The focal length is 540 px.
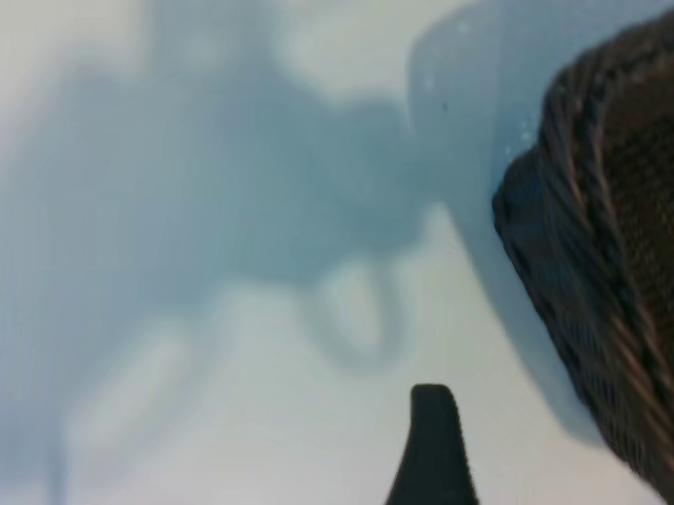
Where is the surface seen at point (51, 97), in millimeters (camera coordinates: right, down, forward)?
(-124, -60, 233)

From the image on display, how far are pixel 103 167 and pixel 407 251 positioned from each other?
140 millimetres

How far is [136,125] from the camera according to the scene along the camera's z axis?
0.240 m

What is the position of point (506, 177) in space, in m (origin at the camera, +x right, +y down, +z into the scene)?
(0.083, -0.031, 0.280)

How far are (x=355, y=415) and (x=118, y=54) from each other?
19.3cm

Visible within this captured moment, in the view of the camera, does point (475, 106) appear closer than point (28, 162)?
No

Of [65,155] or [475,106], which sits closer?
[65,155]

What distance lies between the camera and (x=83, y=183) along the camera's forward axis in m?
0.231

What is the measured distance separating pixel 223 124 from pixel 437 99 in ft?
0.356

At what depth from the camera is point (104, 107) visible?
23.8 cm

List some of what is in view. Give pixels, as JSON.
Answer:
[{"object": "basket", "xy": [600, 263]}]

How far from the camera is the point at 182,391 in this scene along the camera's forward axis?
0.231m

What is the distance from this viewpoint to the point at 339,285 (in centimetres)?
25.3

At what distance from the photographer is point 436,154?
0.273 metres

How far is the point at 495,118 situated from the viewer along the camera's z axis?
286mm

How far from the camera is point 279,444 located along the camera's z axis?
9.37 inches

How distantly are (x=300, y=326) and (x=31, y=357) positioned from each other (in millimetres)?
109
